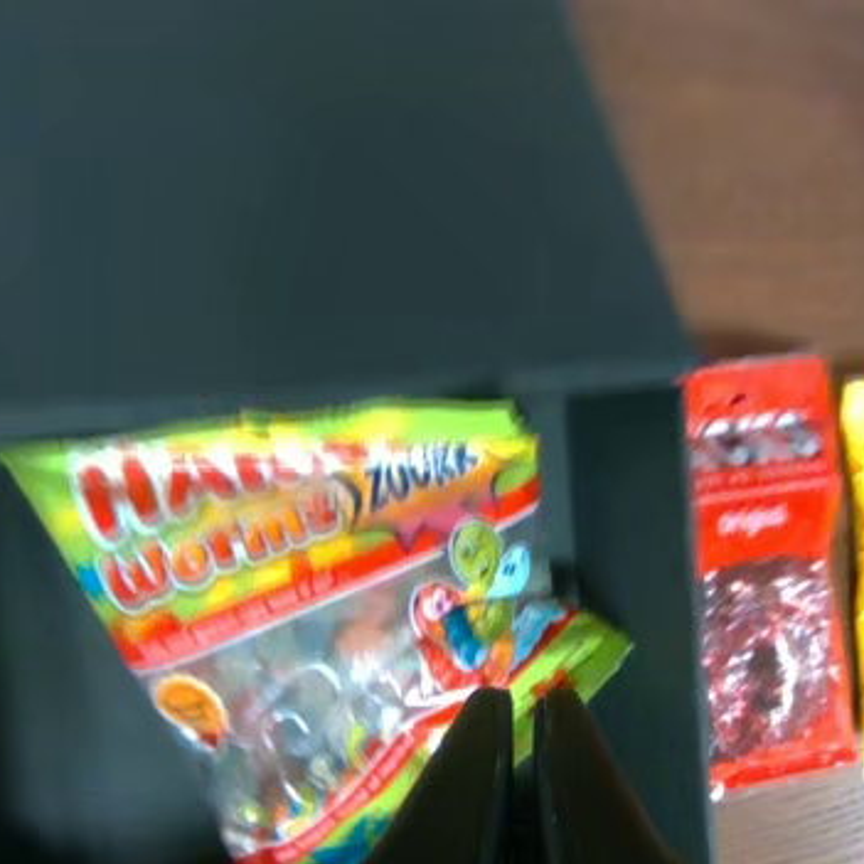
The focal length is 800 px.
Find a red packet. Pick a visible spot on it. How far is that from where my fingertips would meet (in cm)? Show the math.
Where the fingertips would meet: pixel (509, 727), depth ≈ 9.5 cm
Red packet: pixel (761, 414), depth ≈ 31.2 cm
Forward = object depth − fingertip depth = 31.2 − 9.5 = 21.7 cm
Right of the fingertips ≈ 9.6 cm
Down from the fingertips ≈ -4.5 cm
Straight-line distance = √(forward² + right² + down²) = √(21.7² + 9.6² + (-4.5)²) = 24.2 cm
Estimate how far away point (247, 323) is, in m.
0.18
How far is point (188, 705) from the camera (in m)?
0.23
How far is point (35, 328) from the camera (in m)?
0.17
